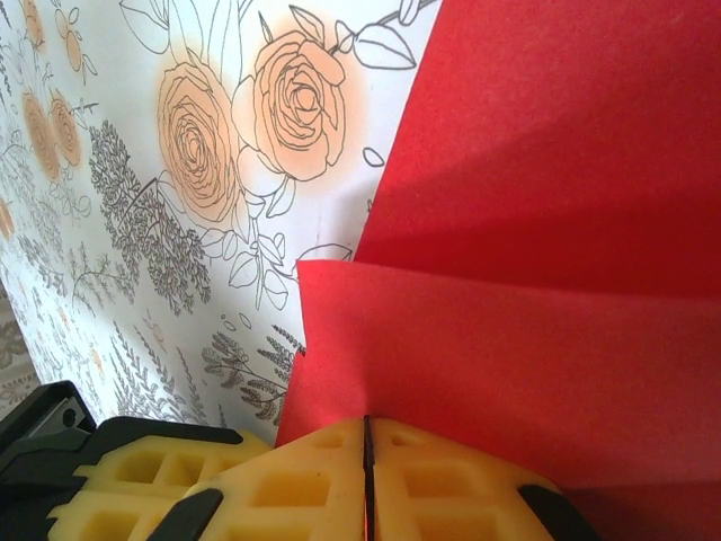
**The paper at [530, 338] is the target. How far do I shift sideways and vertically to align, in cm? Roughly is fine. Just the number. Positive means left and down.**
-2, -4

